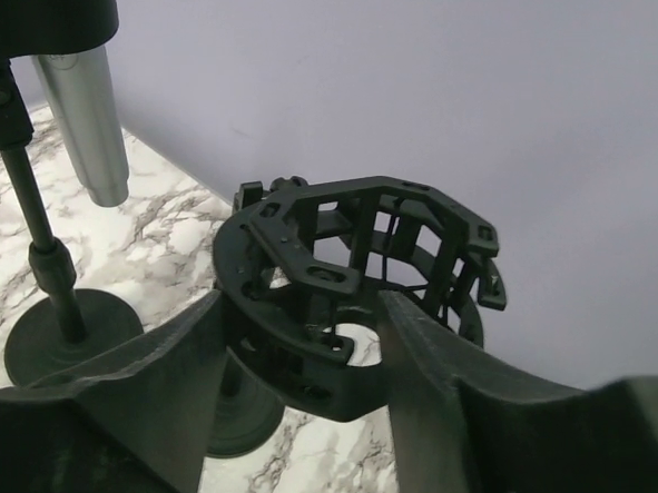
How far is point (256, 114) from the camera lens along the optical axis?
50.3cm

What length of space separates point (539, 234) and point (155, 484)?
15.90 inches

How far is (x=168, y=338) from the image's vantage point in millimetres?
99

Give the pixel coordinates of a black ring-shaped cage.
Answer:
[291,244]

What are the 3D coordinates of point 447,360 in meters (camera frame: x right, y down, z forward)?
(0.024, 0.023, 0.088)

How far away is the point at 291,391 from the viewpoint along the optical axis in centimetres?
13.7

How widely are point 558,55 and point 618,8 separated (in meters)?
0.043

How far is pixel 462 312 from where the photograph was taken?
0.173m

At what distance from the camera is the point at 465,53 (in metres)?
0.355

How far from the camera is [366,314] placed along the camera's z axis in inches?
7.26

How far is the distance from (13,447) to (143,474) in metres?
0.034

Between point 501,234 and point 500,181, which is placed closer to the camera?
point 500,181

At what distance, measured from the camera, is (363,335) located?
19.30 inches

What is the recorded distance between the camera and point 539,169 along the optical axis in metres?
0.376

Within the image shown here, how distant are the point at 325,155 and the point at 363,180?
320 millimetres

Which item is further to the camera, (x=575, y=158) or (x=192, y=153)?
(x=192, y=153)

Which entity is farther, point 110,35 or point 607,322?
point 607,322

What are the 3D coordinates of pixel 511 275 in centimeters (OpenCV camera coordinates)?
(18.8, 3.0, 44.9)
